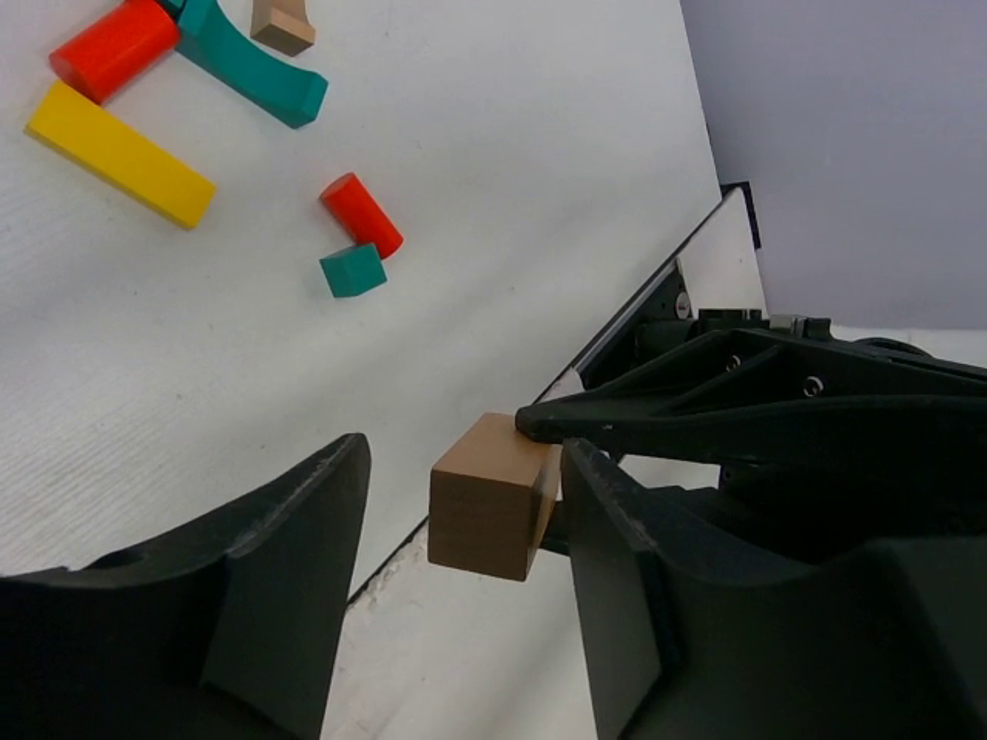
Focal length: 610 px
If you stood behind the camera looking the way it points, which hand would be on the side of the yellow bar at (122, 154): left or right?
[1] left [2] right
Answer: 1
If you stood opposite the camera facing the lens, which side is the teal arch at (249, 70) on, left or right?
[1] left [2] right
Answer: 2
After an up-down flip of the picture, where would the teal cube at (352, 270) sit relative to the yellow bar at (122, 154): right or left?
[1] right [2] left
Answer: 1
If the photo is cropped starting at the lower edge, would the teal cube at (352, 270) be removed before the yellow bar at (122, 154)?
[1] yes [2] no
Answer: 1
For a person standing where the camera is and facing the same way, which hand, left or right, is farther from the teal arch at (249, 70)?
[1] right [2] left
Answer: 1
